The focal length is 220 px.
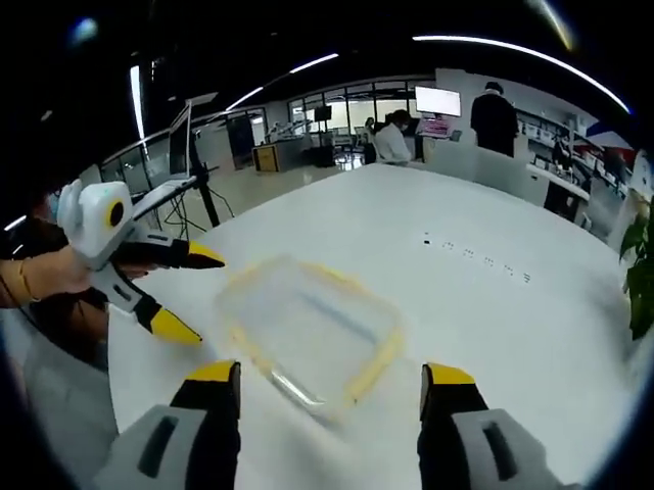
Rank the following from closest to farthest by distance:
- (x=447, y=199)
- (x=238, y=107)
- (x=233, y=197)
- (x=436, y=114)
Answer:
(x=447, y=199)
(x=436, y=114)
(x=233, y=197)
(x=238, y=107)

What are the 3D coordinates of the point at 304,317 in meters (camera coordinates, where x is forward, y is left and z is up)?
(0.262, 0.031, -0.069)

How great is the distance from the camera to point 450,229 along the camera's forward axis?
0.404m

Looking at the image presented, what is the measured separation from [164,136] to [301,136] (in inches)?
146.64

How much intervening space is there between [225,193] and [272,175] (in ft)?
3.616

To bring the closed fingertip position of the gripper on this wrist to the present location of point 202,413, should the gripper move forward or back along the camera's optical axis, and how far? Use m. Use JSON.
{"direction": "back", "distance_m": 0.073}

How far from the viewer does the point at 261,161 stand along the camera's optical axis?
442.9 centimetres

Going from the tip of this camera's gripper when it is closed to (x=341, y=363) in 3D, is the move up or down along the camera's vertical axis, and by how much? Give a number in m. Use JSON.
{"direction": "down", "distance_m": 0.050}

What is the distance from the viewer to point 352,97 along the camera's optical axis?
4187 millimetres

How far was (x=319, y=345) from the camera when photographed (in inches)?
8.97

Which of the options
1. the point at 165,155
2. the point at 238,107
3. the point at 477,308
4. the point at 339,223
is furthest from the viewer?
the point at 238,107

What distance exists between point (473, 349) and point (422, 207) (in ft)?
1.325

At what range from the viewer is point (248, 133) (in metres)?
4.883

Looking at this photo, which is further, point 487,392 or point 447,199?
point 447,199

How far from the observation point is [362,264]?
0.337 meters

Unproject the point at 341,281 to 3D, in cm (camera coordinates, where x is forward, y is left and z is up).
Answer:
(31.1, -1.9, -2.7)

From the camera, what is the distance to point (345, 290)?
295mm

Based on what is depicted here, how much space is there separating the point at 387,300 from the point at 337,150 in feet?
16.269

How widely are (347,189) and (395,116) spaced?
176.9cm

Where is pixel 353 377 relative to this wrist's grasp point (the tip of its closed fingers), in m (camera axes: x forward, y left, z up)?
(0.065, -0.013, -0.059)

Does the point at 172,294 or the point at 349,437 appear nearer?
the point at 349,437

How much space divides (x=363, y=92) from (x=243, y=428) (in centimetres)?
587.5

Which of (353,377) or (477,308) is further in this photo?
(477,308)

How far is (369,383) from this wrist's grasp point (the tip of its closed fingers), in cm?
9.0

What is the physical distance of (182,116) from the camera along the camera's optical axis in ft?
1.460

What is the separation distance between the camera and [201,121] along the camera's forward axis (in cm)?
402.2

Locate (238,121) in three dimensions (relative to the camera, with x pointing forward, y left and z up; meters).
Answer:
(4.587, 2.465, 3.869)
